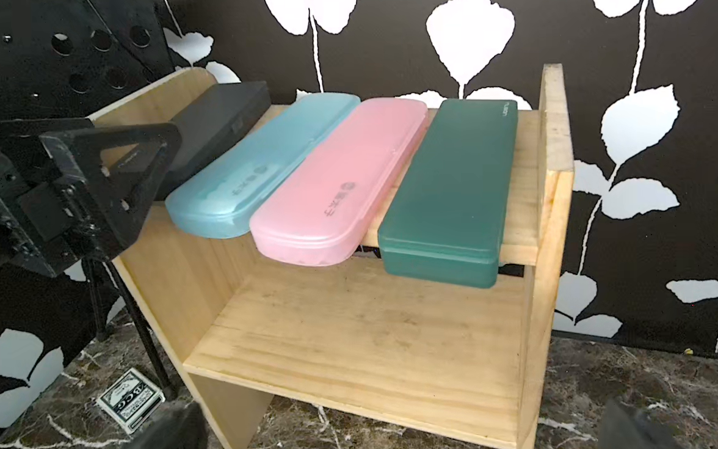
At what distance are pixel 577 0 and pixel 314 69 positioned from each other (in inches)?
13.93

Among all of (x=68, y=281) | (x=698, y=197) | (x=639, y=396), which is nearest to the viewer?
(x=698, y=197)

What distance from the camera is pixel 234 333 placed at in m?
0.529

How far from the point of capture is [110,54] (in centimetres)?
51.1

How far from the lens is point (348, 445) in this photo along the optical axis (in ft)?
2.049

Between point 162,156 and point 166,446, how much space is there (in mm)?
219

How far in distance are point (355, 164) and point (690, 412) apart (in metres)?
0.612

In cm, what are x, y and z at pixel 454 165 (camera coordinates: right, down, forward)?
(6.8, -3.9, 27.9)

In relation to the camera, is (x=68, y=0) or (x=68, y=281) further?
(x=68, y=281)

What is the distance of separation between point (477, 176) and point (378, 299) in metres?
0.293

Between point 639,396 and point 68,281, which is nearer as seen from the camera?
point 639,396

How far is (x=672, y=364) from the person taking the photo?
0.617m

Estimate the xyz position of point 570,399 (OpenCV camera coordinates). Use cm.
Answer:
(31.9, 24.2, 60.8)

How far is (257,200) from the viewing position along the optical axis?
303 millimetres

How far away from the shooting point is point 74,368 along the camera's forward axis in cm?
81.8

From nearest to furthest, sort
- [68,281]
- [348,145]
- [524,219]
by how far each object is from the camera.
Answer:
[524,219], [348,145], [68,281]

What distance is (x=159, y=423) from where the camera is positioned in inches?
3.59

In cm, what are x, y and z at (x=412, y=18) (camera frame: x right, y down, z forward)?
(7.0, -24.7, 50.2)

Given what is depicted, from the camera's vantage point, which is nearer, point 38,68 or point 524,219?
point 524,219

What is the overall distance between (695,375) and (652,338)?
2.92 inches

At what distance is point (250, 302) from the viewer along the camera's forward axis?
562mm

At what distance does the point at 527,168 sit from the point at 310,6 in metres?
0.389

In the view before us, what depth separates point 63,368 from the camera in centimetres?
86.3
